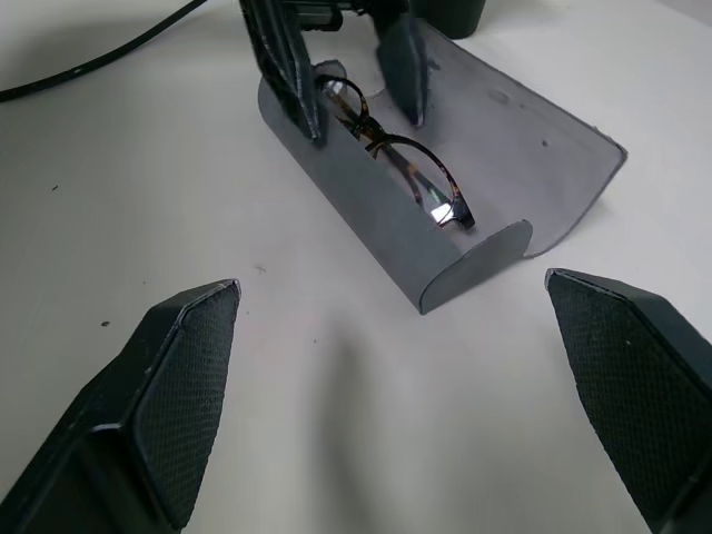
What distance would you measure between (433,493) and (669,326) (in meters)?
0.090

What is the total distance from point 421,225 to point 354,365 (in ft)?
0.189

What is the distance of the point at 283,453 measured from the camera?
0.444 feet

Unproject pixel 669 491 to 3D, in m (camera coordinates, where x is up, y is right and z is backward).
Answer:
(-0.033, 0.047, -0.064)

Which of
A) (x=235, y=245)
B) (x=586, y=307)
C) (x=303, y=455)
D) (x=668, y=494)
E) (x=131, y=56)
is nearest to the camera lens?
(x=668, y=494)

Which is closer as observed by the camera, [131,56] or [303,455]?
[303,455]

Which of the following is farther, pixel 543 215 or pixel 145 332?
pixel 543 215

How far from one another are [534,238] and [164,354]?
7.14 inches

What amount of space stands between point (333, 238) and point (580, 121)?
0.126m

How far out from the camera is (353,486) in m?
0.131

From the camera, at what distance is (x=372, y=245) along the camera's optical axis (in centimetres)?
18.7

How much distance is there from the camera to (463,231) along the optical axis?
207mm

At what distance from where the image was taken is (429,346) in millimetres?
164

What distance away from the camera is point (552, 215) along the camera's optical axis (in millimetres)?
211

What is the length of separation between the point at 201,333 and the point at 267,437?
2.89 inches

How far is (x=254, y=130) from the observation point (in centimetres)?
24.5

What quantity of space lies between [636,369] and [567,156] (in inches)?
6.45

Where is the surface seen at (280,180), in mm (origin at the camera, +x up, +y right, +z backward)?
(42, -35, -220)

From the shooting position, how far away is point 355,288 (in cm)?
18.0

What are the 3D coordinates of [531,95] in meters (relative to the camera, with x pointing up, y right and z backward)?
(0.086, 0.091, -0.220)

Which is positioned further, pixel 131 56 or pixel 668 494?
pixel 131 56

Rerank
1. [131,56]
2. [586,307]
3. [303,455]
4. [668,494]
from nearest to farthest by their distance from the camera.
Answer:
[668,494]
[586,307]
[303,455]
[131,56]

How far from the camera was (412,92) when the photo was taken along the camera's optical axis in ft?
0.744
